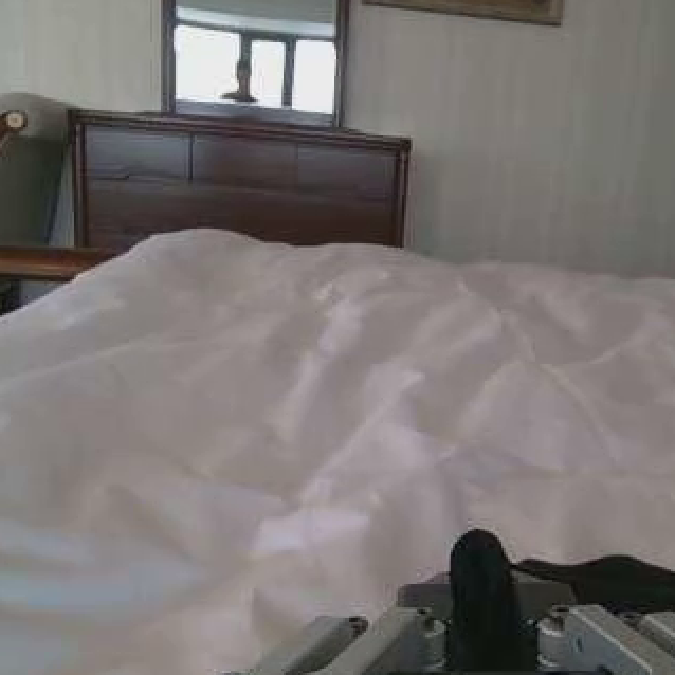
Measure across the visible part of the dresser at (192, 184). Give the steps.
Actual size: about 113.3 cm
Opposite edges: (76, 178), (405, 196)
Size in the image = sqrt((405 - 76)^2 + (196 - 178)^2) = 329 px
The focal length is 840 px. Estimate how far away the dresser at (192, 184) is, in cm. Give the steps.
Distance from the camera = focal length * actual size / size in the image = 840 * 113.3 / 329 = 289.3 cm
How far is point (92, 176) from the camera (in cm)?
284.5
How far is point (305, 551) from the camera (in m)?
0.361
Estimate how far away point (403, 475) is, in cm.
42.3
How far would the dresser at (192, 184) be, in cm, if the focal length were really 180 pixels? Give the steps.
Distance from the camera = focal length * actual size / size in the image = 180 * 113.3 / 329 = 62.0 cm
